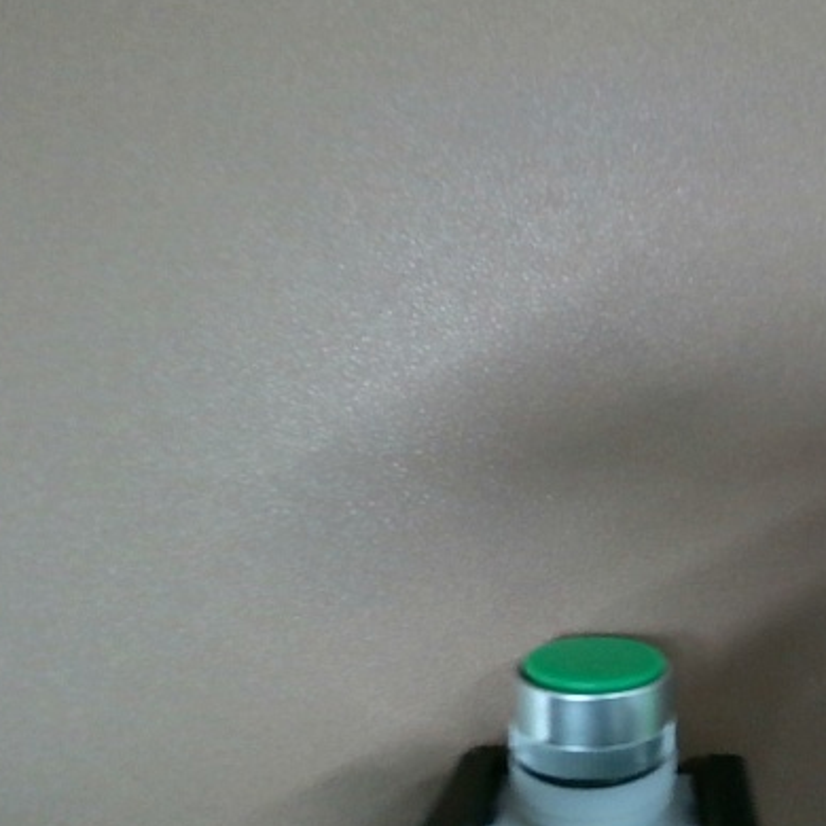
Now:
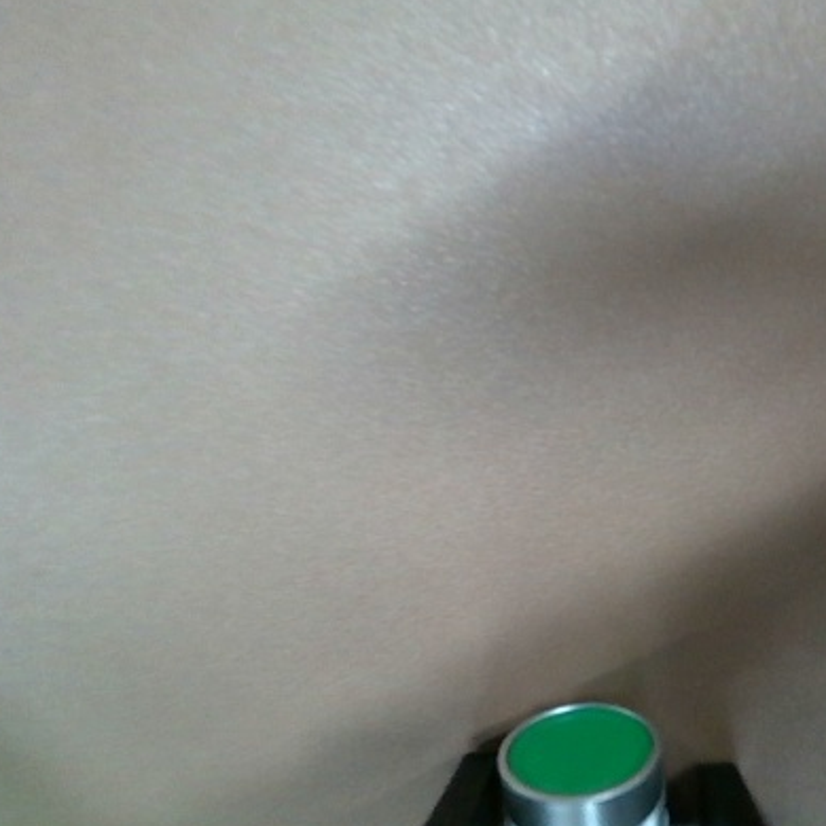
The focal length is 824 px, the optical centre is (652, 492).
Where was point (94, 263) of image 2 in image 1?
out of view
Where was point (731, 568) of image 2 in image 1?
out of view
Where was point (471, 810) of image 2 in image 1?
on the gripper
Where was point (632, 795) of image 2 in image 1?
moved
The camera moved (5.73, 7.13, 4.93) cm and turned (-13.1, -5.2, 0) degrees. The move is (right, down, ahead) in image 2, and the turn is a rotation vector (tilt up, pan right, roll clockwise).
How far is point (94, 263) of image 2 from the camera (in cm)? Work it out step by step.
Same point in image 1: out of view, so can't triangulate
Depth by eye ≈ 12.7 cm
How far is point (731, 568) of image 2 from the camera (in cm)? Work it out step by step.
Same point in image 1: out of view, so can't triangulate
Depth by eye ≈ 13.9 cm
